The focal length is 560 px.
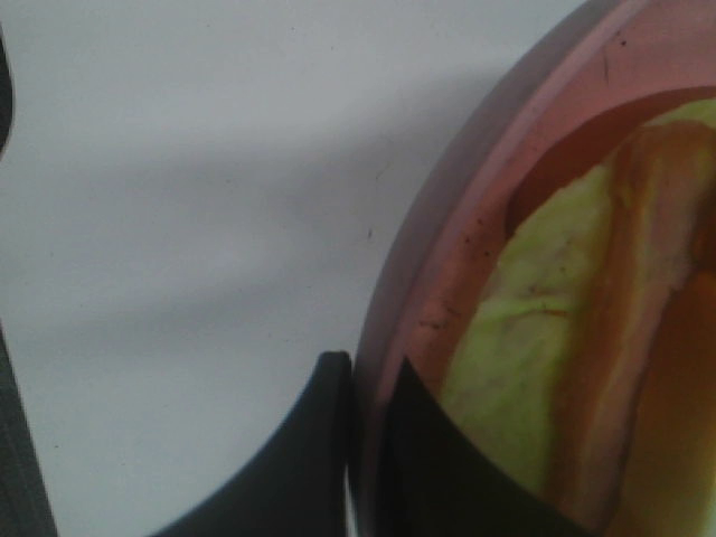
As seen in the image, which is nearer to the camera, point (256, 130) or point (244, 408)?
point (256, 130)

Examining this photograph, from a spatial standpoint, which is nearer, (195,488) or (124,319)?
(124,319)

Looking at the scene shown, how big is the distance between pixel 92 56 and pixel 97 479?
0.197 meters

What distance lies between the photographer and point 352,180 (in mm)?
267

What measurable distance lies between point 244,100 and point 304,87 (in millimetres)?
27

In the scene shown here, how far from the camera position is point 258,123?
0.796ft

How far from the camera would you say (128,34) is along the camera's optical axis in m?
0.215

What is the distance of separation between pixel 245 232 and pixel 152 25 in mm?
92

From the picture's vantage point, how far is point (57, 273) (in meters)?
0.236

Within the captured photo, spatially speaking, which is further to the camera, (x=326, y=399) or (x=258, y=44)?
(x=258, y=44)

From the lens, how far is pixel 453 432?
85 millimetres

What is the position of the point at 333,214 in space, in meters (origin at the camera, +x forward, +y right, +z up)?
(0.270, -0.012, 0.016)

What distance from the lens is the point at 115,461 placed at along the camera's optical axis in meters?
0.275

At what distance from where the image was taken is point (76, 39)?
0.690 feet

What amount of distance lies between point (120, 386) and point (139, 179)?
9.9cm

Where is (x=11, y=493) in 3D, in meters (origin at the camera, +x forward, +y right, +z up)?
(0.260, -0.160, -0.114)

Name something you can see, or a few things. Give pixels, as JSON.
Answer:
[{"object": "plate", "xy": [420, 270]}, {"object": "sandwich", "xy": [526, 337]}]

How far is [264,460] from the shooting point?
0.251 ft
